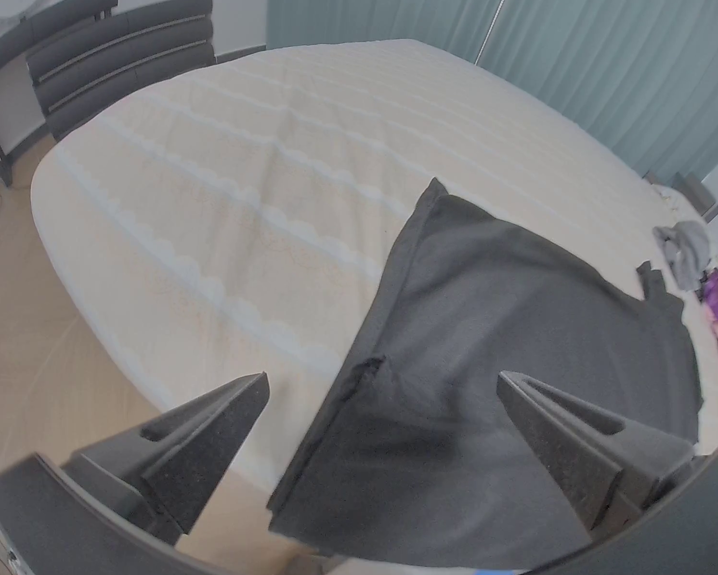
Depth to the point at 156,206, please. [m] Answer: Approximately 0.174m.
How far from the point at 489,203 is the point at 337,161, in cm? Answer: Approximately 18.0cm.
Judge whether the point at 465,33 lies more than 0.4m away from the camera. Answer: Yes.
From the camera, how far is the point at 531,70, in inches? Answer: Approximately 34.0in.
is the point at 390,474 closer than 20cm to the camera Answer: Yes.
